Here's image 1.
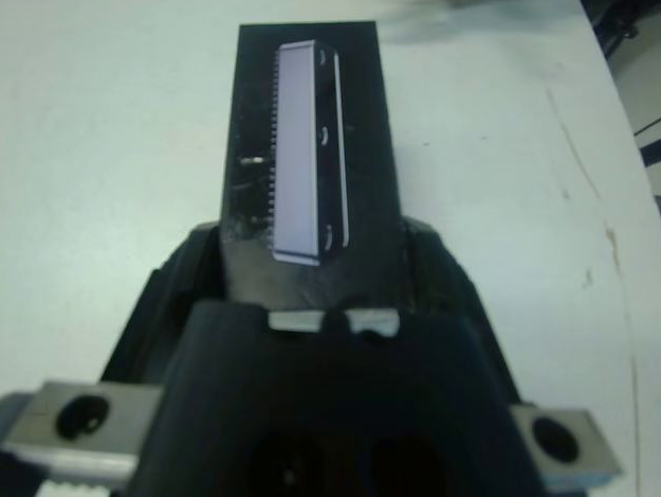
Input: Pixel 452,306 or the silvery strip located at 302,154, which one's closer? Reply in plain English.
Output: Should be pixel 452,306.
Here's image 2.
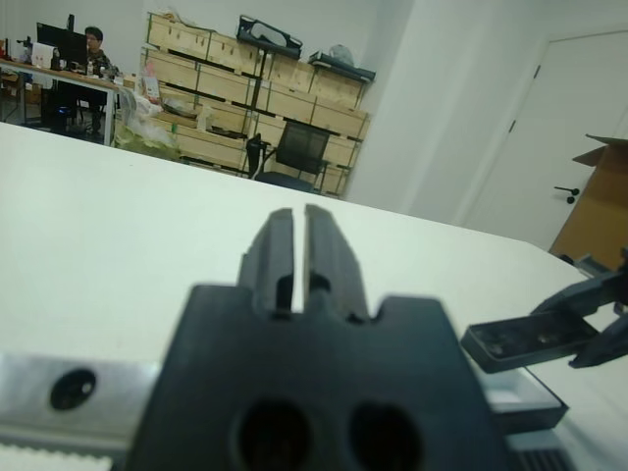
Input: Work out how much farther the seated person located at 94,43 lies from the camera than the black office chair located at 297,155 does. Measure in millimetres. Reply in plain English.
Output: Looks like 445 millimetres.
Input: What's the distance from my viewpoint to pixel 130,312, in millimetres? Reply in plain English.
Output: About 205 millimetres from the camera.
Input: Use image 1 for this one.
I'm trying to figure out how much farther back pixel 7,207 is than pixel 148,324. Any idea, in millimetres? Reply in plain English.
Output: 85 millimetres more distance.
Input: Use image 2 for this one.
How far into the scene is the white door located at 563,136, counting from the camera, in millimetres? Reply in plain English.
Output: About 2032 millimetres.
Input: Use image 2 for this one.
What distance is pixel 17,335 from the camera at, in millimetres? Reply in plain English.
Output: The camera is 165 millimetres from pixel 17,335.
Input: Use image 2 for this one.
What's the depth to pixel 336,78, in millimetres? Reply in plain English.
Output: Maybe 2533 millimetres.
